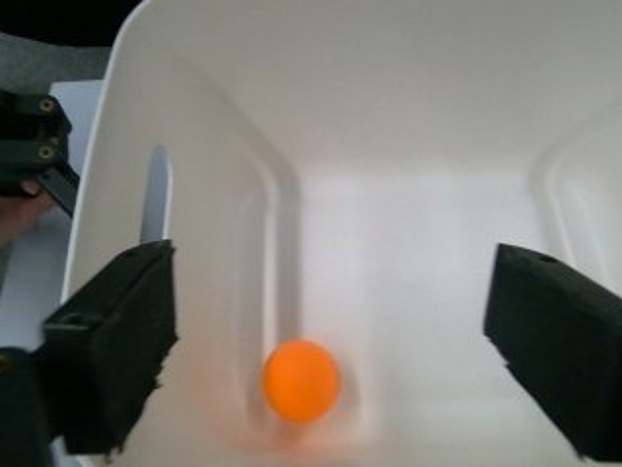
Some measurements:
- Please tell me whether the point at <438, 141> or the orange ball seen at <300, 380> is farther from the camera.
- It's the point at <438, 141>.
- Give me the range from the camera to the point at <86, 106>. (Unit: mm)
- The point at <86, 106> sits about 329 millimetres away.
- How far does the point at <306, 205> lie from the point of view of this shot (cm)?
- 28.9 centimetres or so.
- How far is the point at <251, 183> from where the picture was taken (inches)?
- Depth: 10.8 inches.
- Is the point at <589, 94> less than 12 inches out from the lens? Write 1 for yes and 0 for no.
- 1
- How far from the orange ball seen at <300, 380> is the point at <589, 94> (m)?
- Around 0.221 metres.
